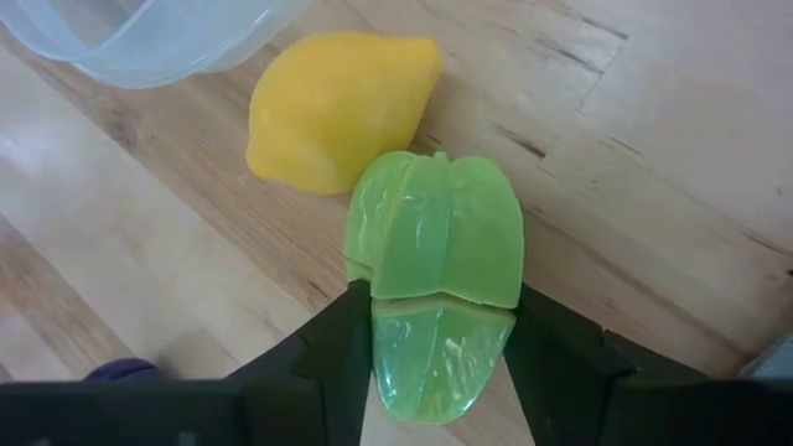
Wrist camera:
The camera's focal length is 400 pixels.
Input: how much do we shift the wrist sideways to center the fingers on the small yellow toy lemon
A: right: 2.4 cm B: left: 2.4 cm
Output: B
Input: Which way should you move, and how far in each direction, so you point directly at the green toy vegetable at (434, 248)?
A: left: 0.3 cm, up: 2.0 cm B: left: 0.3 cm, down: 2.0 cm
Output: A
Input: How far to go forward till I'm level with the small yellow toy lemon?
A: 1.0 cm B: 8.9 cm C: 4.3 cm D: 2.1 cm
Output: A
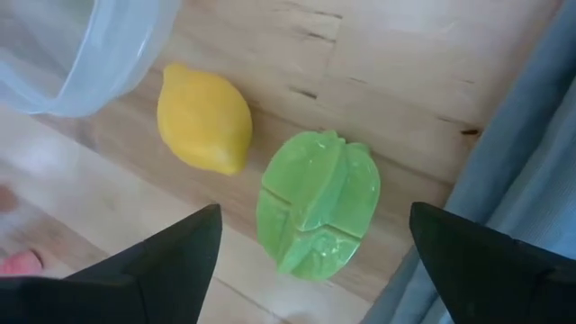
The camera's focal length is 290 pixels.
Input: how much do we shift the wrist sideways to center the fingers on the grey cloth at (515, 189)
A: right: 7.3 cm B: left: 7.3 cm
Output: A
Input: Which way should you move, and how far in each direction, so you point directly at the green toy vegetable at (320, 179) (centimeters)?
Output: Right: 0.1 cm, up: 1.0 cm
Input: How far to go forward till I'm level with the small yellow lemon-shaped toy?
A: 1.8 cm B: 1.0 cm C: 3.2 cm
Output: C
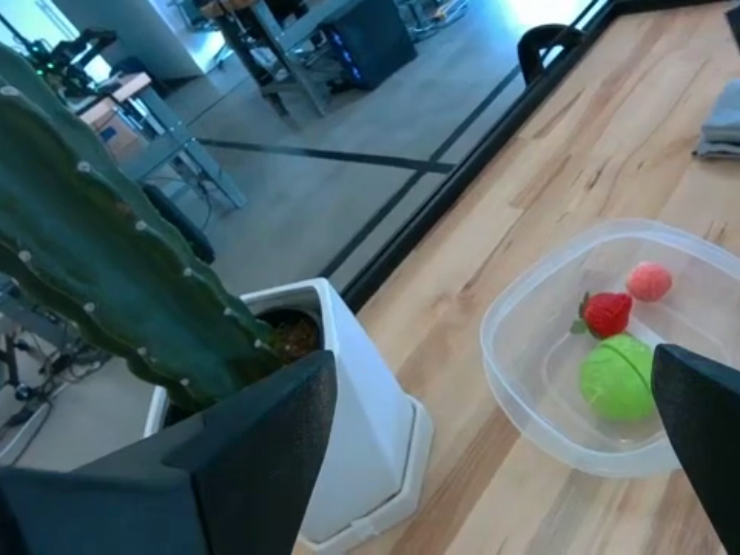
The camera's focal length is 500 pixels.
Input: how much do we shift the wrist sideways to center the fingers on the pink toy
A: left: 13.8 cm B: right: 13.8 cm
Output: B
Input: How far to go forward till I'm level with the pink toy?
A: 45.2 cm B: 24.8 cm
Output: B
